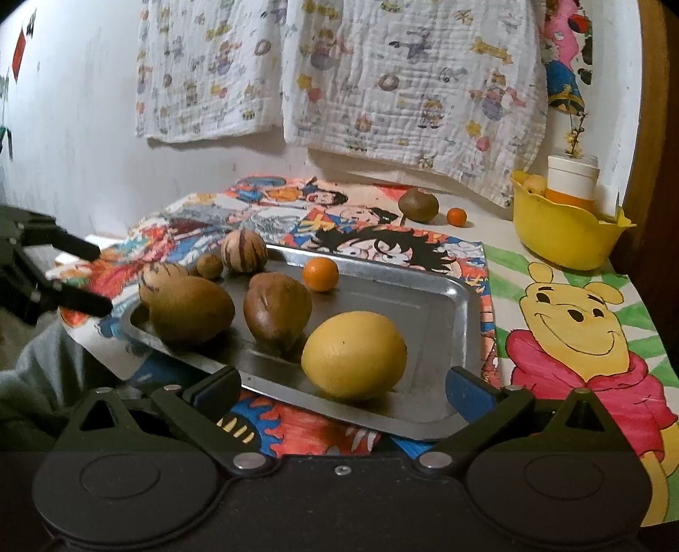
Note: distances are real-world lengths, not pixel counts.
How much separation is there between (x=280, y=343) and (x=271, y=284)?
4.4 cm

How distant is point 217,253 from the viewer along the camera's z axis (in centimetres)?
35.7

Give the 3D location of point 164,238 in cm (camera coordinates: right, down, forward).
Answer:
(-25.8, -7.8, 40.0)

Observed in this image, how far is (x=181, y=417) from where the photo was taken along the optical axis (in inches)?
2.66

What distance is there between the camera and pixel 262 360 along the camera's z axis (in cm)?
23.3

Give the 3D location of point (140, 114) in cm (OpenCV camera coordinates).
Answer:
(-57.6, -50.4, 65.6)

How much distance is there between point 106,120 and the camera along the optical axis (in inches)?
28.48

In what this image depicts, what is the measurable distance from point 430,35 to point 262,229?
0.43 meters

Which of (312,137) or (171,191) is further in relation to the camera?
(171,191)

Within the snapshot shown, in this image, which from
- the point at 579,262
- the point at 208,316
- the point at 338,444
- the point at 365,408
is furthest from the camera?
the point at 579,262

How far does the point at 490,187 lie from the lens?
1.620ft

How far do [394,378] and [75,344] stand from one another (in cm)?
29.0

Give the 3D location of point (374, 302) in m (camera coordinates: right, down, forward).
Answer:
(0.029, 0.009, 0.302)

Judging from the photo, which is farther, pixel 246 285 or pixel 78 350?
pixel 246 285

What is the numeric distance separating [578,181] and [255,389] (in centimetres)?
45.1

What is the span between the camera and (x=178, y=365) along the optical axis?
21.6 centimetres

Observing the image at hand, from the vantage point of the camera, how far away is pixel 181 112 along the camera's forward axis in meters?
0.62

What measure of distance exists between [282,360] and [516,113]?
503 millimetres

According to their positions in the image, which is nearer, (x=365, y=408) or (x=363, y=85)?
(x=365, y=408)

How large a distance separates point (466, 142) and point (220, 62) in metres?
0.55

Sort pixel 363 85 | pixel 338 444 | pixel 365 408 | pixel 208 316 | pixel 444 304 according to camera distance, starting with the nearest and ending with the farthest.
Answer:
pixel 338 444
pixel 365 408
pixel 208 316
pixel 444 304
pixel 363 85

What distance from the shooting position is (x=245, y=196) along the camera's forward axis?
0.56 meters

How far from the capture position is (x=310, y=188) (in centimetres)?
61.2
